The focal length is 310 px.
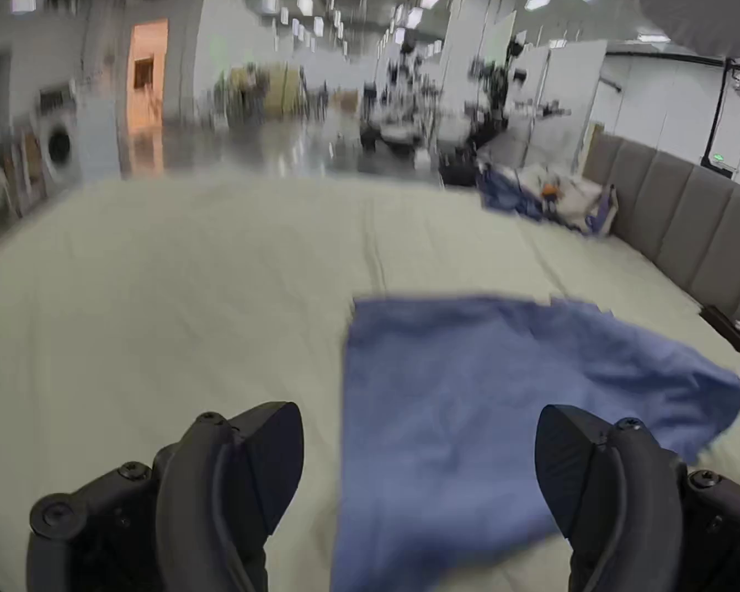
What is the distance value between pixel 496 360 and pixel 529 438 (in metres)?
0.120

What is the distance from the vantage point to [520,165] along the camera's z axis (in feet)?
10.447

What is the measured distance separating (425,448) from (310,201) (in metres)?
0.672

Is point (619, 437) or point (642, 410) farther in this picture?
point (642, 410)

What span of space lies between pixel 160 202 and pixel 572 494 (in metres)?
0.936

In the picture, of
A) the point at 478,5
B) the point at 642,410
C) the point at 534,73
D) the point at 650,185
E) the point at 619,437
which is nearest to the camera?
the point at 619,437

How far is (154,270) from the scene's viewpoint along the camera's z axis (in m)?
0.467

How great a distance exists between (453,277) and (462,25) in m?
6.247

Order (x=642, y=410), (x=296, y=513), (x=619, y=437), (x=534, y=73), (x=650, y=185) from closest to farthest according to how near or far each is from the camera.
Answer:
(x=619, y=437) < (x=296, y=513) < (x=642, y=410) < (x=650, y=185) < (x=534, y=73)

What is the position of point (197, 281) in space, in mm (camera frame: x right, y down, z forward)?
(-274, -18, 455)

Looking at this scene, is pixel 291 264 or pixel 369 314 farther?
pixel 291 264

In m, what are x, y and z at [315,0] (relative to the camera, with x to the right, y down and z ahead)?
(-1.593, -6.555, 4.935)

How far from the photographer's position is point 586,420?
3.01 inches

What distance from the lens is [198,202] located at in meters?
0.716

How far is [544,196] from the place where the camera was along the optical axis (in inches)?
35.19

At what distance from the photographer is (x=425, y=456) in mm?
260

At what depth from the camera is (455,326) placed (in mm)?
420

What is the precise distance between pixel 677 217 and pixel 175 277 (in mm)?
1219

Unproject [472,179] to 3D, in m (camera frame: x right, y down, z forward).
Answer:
(0.855, -0.995, 2.430)

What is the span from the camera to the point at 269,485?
0.291ft

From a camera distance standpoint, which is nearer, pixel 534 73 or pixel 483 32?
pixel 534 73

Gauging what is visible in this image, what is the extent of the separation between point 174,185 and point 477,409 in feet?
3.257

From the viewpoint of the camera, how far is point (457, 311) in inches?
17.64
